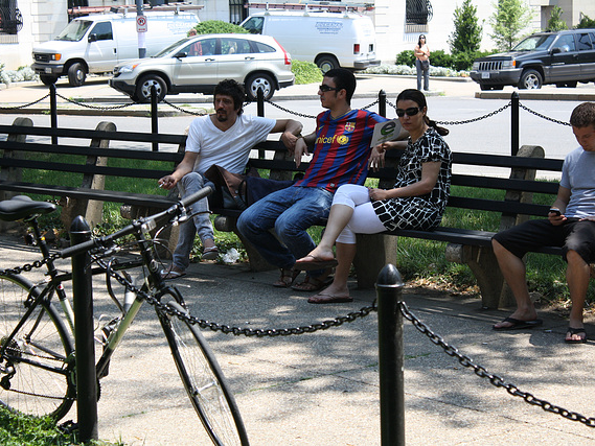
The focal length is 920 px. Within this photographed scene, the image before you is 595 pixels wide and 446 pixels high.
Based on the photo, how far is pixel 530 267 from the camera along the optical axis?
6.89m

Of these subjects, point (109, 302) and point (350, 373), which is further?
point (109, 302)

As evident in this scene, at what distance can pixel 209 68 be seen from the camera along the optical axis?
955 inches

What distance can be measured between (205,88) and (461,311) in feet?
62.1

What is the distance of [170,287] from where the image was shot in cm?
392

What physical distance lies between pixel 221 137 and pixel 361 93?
18.3 meters

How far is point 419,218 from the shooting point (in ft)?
20.9

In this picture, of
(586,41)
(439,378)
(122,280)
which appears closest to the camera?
(122,280)

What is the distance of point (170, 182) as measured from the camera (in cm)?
733

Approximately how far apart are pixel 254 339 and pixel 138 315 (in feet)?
3.24

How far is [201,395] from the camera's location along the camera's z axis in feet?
12.4

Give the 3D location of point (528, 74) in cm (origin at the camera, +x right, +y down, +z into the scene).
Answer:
(650, -418, 2607)

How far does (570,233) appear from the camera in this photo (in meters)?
5.70

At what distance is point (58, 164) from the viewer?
9.28 metres

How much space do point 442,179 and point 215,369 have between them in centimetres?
324

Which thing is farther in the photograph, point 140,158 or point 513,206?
point 140,158

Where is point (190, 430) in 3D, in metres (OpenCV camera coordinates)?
(-0.49, 0.95, 4.22)

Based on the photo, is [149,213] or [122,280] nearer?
[122,280]

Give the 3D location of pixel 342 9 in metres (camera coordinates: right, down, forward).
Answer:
(1.77, -8.42, 36.46)

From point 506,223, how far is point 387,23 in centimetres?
3703

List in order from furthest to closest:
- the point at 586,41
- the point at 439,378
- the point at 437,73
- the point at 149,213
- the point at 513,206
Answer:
the point at 437,73
the point at 586,41
the point at 149,213
the point at 513,206
the point at 439,378

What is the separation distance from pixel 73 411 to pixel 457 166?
8500 millimetres

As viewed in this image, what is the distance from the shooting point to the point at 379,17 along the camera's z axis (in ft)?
138
